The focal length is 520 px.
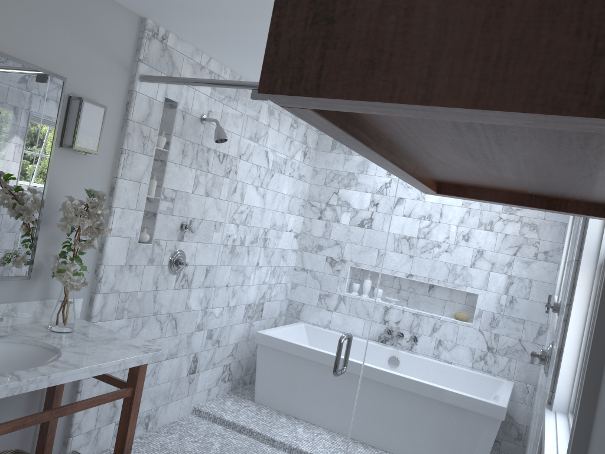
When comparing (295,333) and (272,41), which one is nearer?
(272,41)

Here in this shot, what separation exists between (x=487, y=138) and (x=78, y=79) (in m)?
2.51

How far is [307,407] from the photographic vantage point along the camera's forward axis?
509 centimetres

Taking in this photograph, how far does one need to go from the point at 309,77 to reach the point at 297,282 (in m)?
6.16

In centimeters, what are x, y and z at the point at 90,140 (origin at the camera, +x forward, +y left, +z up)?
(260, 105, 43)

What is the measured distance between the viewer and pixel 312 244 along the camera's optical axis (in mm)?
6718

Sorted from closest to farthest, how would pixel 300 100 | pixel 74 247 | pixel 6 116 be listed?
pixel 300 100 → pixel 6 116 → pixel 74 247

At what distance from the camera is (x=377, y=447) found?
484cm

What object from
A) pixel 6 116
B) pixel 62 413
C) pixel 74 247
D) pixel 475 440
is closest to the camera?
pixel 62 413

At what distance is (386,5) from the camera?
1.26 feet

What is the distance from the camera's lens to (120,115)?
2.86 metres

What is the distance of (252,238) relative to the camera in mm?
6189

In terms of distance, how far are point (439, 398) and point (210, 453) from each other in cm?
216

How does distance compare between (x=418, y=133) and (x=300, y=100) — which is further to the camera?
(x=418, y=133)

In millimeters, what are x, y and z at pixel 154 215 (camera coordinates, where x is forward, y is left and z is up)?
(5806, 1640, 128)

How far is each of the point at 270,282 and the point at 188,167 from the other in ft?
5.46

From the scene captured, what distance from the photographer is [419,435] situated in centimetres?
485

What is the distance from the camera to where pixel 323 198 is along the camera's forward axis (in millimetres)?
7031

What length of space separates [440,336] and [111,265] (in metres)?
3.67

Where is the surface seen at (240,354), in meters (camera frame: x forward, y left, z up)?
(5.69, 0.68, -1.39)

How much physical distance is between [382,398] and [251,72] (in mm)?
3217

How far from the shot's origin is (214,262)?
5759 mm

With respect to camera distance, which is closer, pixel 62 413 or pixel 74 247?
pixel 62 413
